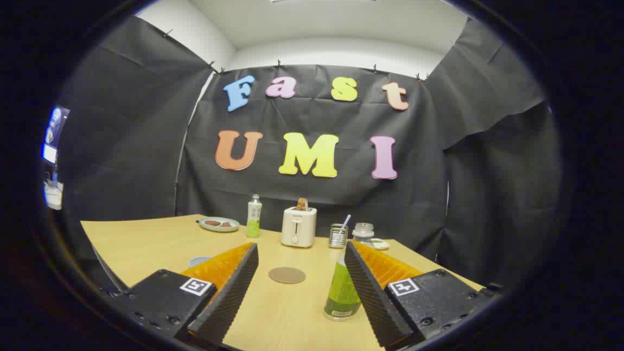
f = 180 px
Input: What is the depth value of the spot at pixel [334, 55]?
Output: 1271mm
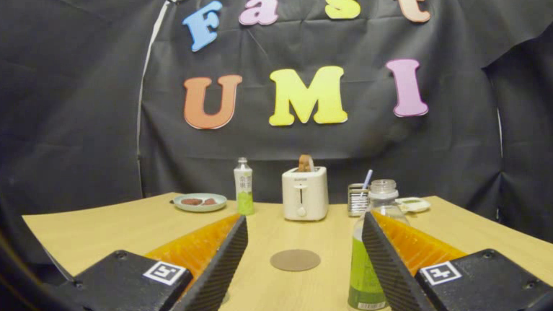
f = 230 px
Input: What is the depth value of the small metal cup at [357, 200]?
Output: 685mm
